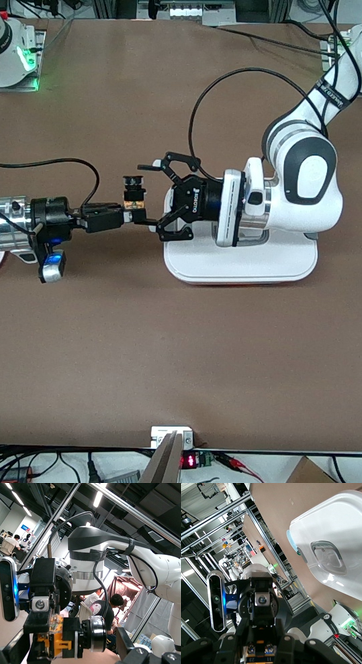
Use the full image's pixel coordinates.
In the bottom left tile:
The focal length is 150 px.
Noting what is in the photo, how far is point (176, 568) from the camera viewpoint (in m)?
0.483

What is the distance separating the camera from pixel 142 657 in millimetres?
99

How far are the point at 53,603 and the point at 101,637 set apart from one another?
2.46 inches

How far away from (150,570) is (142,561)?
38mm

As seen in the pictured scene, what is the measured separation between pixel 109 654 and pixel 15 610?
1.318 metres

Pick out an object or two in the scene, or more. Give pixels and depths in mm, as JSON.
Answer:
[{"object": "switch", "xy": [60, 640], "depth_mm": 142}]

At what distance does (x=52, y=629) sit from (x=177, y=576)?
47.6cm

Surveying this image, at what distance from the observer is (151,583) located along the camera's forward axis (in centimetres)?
47.9

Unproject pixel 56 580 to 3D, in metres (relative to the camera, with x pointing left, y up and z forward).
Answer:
(0.058, -0.013, 0.249)

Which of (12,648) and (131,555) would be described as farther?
(131,555)

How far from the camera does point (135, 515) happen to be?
1.283m

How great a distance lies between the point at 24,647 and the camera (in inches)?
5.21

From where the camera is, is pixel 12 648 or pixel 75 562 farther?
pixel 75 562

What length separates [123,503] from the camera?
50.40 inches

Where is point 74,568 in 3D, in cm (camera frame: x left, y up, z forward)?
(4.4, 1.4, 39.2)

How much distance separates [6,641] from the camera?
2.111 ft

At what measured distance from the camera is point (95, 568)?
388 mm

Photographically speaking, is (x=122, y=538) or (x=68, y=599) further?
(x=122, y=538)
